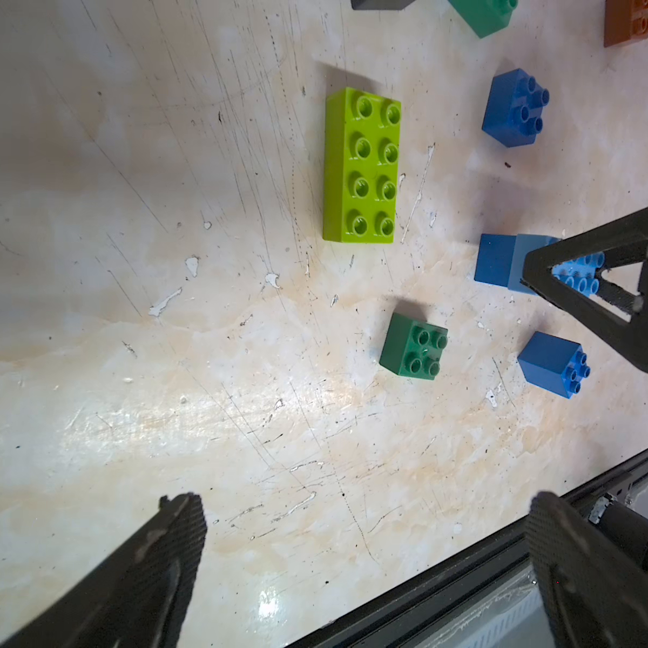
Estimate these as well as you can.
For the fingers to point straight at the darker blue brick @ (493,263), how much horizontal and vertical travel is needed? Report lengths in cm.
Depth aside, aligning with the darker blue brick @ (493,263) needs a move of 9 centimeters to the right and 0 centimeters up.
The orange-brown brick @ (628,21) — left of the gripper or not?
Nope.
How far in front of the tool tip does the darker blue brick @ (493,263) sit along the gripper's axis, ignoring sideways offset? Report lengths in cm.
Depth-wise, along the approach, the darker blue brick @ (493,263) lies in front of the fingers by 17 centimeters.
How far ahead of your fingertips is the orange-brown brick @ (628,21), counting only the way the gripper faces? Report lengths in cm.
Only counting the approach direction, the orange-brown brick @ (628,21) is forward of the fingertip plane by 28 centimeters.
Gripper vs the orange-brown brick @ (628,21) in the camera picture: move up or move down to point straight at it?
To be aimed dead at the orange-brown brick @ (628,21), I should move in my camera view up.
